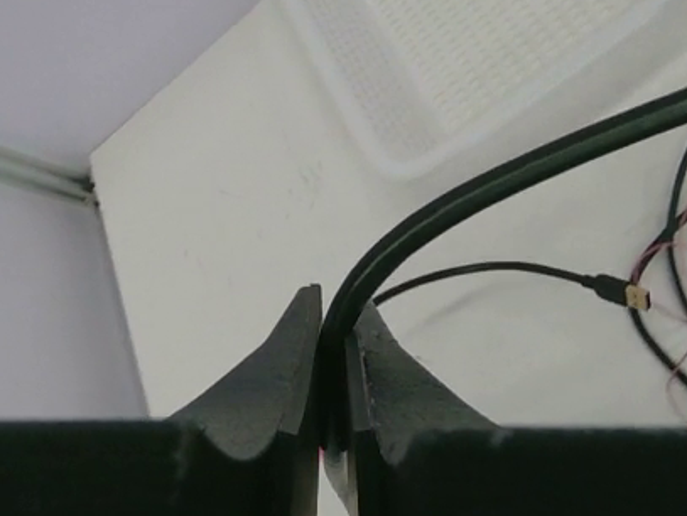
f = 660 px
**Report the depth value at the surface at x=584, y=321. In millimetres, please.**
472 mm

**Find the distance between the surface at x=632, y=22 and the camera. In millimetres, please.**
388 mm

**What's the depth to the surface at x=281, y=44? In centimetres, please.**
67.7 cm

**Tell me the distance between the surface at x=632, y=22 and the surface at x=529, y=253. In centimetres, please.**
18.2 cm

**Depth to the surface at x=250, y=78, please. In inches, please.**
27.3 in

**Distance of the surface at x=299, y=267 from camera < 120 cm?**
yes

